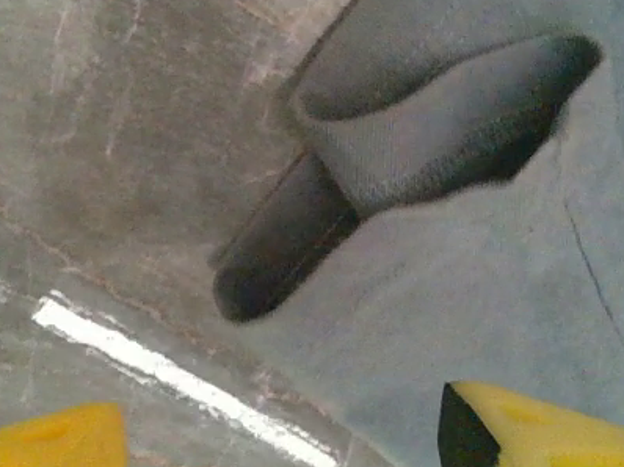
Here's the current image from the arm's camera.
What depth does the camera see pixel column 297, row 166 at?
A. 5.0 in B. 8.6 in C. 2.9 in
A
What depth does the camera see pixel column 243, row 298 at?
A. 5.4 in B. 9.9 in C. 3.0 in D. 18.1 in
A
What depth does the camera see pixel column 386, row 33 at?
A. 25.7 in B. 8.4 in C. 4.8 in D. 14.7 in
C
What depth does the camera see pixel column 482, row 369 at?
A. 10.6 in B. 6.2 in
B
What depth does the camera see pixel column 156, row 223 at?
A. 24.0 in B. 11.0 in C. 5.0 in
C
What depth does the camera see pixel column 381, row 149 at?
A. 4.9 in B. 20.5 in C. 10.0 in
A
